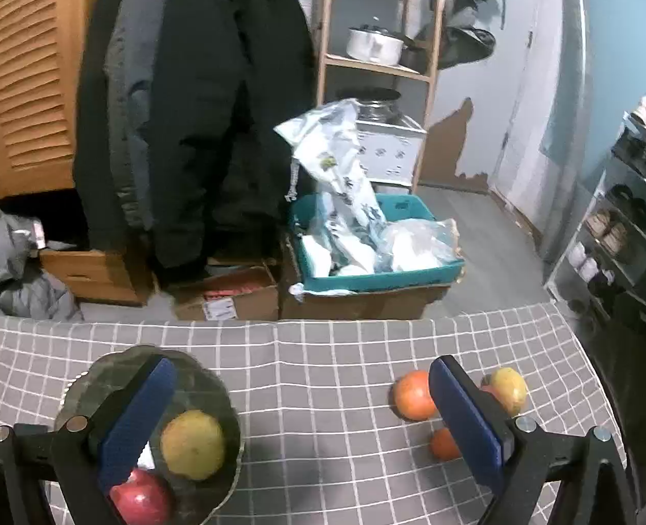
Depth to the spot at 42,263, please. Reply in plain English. 68 centimetres from the camera.
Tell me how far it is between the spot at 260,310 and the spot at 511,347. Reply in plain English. ~60 centimetres
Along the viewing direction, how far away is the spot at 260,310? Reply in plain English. About 81 centimetres.
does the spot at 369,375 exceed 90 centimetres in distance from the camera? no
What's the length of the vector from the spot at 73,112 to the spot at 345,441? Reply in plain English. Close to 78 centimetres.
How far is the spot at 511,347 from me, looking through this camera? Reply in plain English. The camera is 48 centimetres from the spot at 511,347.
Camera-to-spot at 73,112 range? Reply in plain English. 46 centimetres or so.
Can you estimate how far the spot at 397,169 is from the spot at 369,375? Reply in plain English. Around 58 centimetres, point to point.
